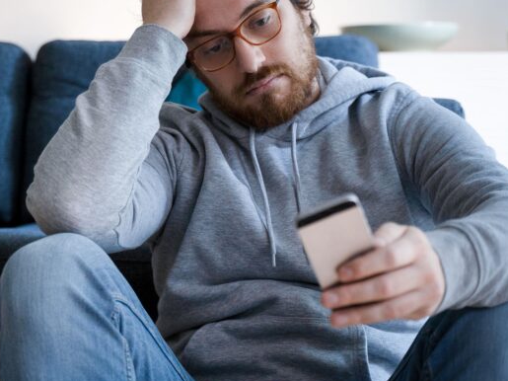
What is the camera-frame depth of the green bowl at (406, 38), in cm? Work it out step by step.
Edges: (342, 33), (457, 29)
True size parallel to the image plane ≈ 34.2 cm
Size in pixels = √((457 − 342)² + (33 − 29)²) = 115 px
Focal length ≈ 790 px
Depth = focal length × true size ÷ size in pixels = 790 × 34.2 ÷ 115 = 234.9 cm
